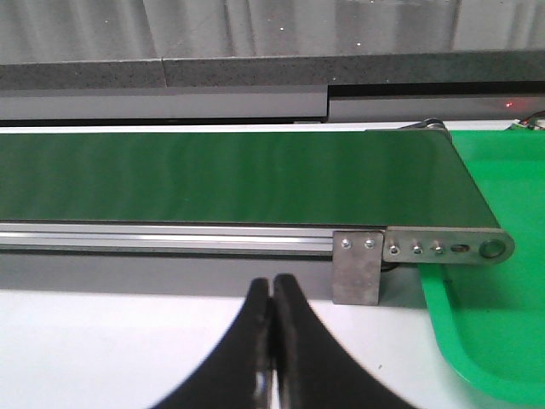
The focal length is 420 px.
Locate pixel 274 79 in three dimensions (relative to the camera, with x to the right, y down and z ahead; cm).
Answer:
(-0.2, -15.7, 56.6)

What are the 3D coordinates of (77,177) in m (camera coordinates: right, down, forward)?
(-0.172, -0.016, 0.363)

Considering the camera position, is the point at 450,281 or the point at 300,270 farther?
the point at 300,270

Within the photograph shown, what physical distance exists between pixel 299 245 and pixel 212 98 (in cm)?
37.4

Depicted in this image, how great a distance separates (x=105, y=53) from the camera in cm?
60.4

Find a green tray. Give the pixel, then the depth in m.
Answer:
(499, 332), 0.284 m

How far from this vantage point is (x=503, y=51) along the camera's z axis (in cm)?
51.7

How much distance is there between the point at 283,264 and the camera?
365mm

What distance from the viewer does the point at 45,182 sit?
1.177ft

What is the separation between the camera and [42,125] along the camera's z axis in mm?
653

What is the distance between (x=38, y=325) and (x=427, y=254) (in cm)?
29.2

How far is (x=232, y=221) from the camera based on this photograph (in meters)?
0.297

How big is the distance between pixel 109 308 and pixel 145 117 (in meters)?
0.370

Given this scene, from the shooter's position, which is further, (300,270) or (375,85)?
(375,85)

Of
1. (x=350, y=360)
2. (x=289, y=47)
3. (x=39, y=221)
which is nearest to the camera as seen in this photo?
(x=350, y=360)

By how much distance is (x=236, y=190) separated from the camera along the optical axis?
0.331 metres

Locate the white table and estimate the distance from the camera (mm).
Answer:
[102, 348], 300 mm

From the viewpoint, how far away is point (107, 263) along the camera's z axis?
378 mm

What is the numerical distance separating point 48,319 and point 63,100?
41.0 centimetres
